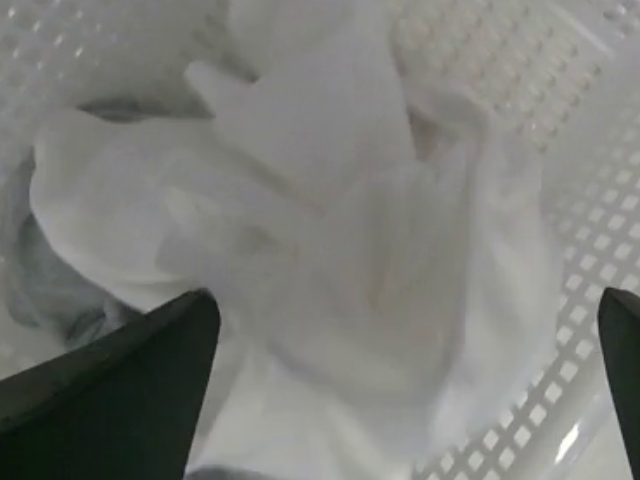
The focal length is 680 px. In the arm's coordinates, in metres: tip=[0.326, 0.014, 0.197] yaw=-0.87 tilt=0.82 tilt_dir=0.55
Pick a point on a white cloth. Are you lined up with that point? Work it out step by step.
White cloth: pixel (353, 207)
Going straight down, the gripper lands at: (367, 252)
Gap right in the image: about -0.004 m
Gap up in the image: about 0.015 m
Image right, in the arm's axes = (cos(yaw), sin(yaw)) = (cos(-0.87), sin(-0.87)) = (0.645, -0.764)
Image up, in the arm's axes = (-sin(yaw), cos(yaw)) = (0.764, 0.645)
Move = gap right * image right + gap up * image up = -0.004 * (0.645, -0.764) + 0.015 * (0.764, 0.645) = (0.009, 0.013) m
New position = tip + move = (0.326, 0.014) + (0.009, 0.013) = (0.335, 0.027) m
Length of the move = sqrt(0.009^2 + 0.013^2) = 0.016 m
Lined up (within 0.02 m)? 0.016 < 0.02, so yes
